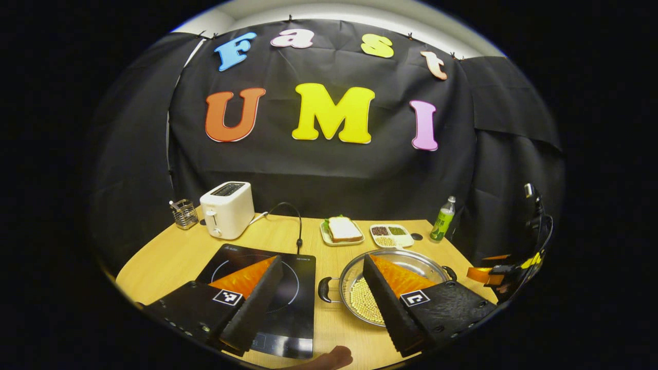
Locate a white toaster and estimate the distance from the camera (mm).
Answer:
[227,209], 416 mm

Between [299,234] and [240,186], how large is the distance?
29.3cm

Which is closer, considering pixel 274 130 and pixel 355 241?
pixel 355 241

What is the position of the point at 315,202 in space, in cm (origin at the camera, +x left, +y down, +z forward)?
(5.2, 7.9, 74.1)

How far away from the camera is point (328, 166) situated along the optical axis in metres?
0.701

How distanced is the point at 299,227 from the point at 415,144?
0.665m

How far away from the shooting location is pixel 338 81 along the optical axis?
59.2 cm

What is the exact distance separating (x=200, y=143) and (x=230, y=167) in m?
0.237

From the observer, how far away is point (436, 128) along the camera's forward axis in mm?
647

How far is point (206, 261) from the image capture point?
32.3 centimetres

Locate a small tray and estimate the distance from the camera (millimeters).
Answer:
[335, 242], 506 millimeters

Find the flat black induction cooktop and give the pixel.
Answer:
(277, 288)

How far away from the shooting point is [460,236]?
66.9 cm

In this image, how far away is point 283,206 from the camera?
2.380ft

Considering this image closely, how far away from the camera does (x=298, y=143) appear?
2.189ft

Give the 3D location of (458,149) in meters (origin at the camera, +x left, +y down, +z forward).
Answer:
(-0.737, -0.236, 0.679)

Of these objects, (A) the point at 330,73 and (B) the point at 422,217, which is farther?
(B) the point at 422,217

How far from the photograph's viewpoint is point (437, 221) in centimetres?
49.8

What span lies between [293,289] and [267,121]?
69.4cm

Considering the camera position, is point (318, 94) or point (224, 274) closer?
point (224, 274)
